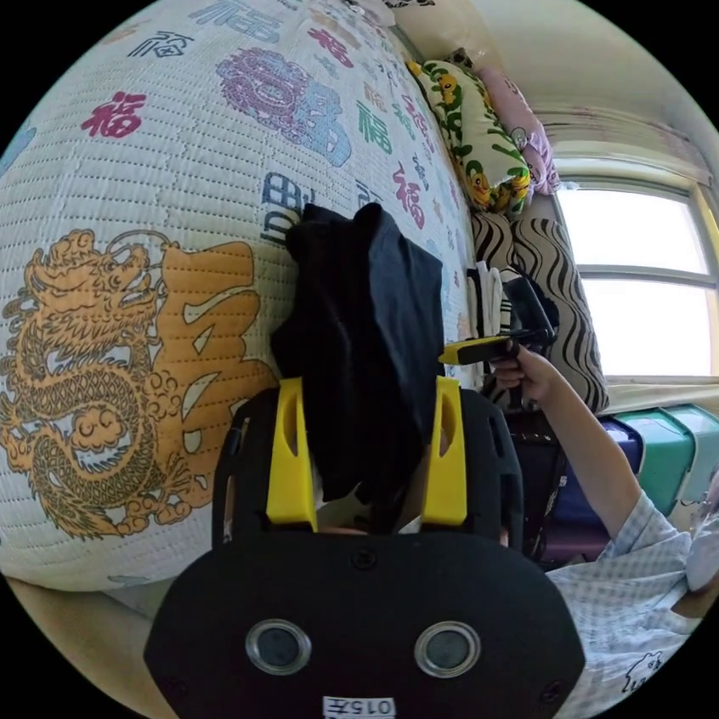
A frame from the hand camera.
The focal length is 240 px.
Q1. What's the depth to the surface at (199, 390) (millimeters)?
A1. approx. 131 mm

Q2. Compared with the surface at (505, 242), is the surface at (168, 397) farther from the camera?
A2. no

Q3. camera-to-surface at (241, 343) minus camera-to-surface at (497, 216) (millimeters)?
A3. approx. -927 mm

